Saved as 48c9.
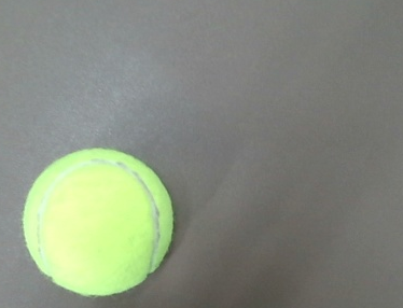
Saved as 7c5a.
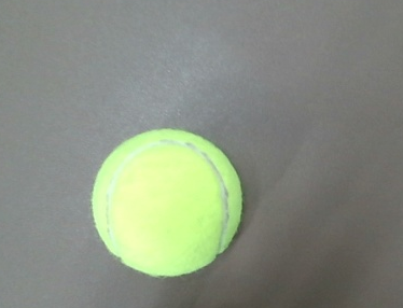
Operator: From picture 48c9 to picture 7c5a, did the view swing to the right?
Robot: no
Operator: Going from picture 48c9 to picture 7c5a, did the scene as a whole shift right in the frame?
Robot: yes
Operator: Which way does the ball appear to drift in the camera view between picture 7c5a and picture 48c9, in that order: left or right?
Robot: left
